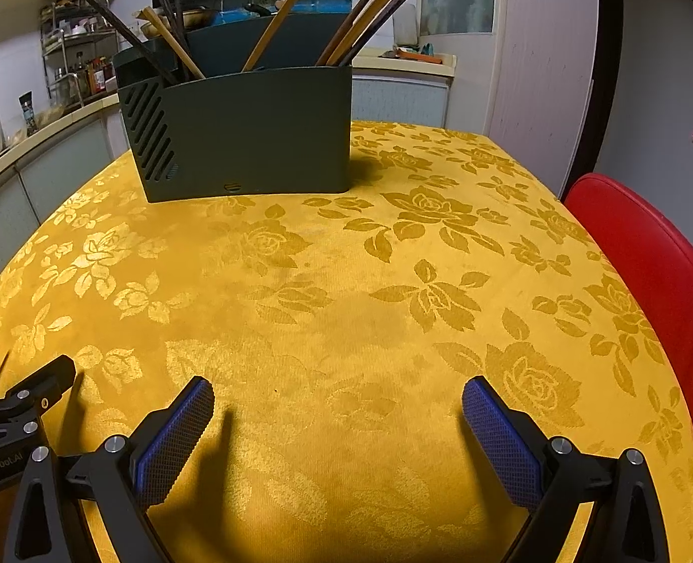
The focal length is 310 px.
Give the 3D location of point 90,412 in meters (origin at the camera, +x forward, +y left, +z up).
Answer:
(0.107, 0.133, -0.067)

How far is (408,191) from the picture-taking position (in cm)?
27.7

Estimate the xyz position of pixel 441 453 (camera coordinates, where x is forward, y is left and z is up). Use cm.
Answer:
(11.1, -4.1, -7.2)

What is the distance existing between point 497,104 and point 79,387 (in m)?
0.856

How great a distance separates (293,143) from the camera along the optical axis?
0.770 feet

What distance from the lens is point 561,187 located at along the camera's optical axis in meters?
0.733

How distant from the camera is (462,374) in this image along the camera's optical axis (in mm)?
140

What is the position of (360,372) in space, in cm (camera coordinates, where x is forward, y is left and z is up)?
(14.0, -0.6, -4.3)

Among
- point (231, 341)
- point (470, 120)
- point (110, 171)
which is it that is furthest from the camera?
point (470, 120)

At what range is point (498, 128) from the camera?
63.5 cm

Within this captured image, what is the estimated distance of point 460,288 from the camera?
18.5 cm

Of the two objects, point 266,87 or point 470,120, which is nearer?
point 266,87

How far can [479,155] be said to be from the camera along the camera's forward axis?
386 millimetres

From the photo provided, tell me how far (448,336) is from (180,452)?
0.136m

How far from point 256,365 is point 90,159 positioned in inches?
43.69

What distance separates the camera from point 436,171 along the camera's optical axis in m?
0.319

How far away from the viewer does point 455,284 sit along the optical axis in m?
0.187

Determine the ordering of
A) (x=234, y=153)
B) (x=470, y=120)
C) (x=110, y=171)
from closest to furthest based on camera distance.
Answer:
(x=234, y=153)
(x=110, y=171)
(x=470, y=120)

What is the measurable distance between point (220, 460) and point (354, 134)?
0.427 meters

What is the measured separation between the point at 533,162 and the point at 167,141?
33.17 inches

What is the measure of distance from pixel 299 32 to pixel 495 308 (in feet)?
0.865

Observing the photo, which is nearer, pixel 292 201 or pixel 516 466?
pixel 516 466

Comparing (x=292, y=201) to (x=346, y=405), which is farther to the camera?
(x=292, y=201)
